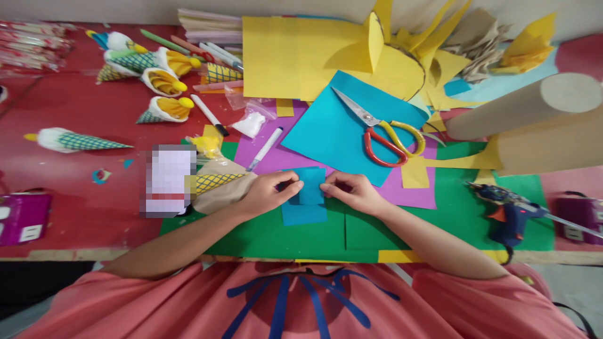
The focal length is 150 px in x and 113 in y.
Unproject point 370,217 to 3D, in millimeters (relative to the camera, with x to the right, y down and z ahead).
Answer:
(117, 111, 261)

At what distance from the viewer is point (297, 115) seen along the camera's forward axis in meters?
0.287

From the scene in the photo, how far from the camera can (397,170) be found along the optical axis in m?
0.276

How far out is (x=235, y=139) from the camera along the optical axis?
0.280m

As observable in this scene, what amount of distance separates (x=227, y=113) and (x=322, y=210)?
0.997ft

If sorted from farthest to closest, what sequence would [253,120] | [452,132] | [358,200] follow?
[452,132], [253,120], [358,200]

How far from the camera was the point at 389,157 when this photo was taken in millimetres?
276

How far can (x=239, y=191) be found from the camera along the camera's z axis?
254 mm

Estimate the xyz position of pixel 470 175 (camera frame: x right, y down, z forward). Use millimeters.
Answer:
(320, 11, 284)

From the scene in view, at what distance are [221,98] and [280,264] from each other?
42.4 centimetres

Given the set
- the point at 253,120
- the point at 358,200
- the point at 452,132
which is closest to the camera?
the point at 358,200

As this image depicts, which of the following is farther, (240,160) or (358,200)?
(240,160)

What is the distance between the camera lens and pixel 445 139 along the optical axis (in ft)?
0.941

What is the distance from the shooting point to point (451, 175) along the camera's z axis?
11.07 inches

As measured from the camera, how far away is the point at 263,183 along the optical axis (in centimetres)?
20.3

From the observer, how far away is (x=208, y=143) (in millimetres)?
255

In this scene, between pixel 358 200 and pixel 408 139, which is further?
pixel 408 139

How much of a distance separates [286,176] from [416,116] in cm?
29.1

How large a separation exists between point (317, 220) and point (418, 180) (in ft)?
0.694

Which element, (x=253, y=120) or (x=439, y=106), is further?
(x=439, y=106)

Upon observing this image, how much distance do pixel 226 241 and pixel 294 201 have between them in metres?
0.148

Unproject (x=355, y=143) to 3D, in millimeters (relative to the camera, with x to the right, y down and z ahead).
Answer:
(95, -67, 276)

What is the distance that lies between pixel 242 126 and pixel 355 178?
8.79 inches
